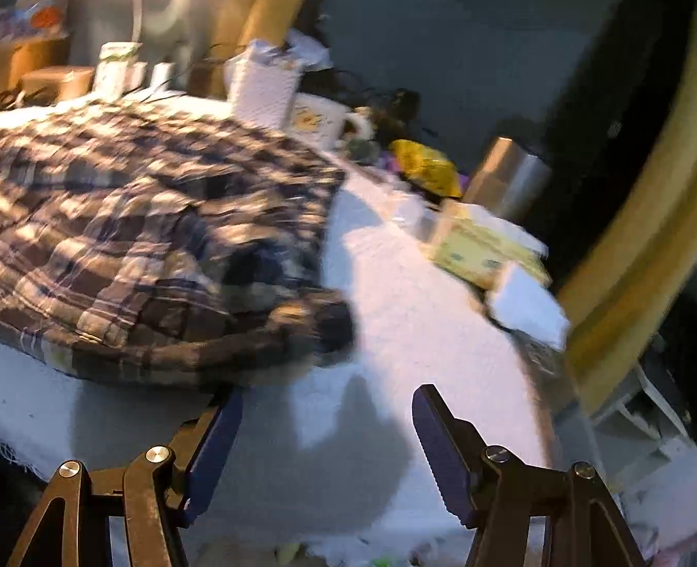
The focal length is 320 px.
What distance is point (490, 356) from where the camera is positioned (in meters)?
0.23

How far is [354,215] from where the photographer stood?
0.33 meters

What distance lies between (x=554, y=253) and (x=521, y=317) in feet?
1.84

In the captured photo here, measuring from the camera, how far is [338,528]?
102 millimetres

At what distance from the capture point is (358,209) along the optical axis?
344mm

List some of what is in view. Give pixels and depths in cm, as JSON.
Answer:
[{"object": "white cloth", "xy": [424, 316], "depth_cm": 23.4}, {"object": "steel tumbler", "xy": [506, 182], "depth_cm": 33.2}]

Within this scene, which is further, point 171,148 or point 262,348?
point 171,148

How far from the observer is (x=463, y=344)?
225 mm

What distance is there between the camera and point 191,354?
0.323 ft

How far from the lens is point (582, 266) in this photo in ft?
1.95

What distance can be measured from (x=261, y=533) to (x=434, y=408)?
3.18 inches

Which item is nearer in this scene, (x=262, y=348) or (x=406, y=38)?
(x=262, y=348)

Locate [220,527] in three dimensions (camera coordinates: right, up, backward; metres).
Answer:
(-0.046, -0.089, -0.085)

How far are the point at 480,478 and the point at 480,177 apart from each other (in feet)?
1.20

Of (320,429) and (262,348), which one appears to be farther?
(320,429)

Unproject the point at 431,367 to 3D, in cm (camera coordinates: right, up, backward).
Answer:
(5.3, -5.2, -19.4)

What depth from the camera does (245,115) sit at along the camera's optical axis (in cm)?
44.0

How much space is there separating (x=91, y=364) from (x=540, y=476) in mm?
152
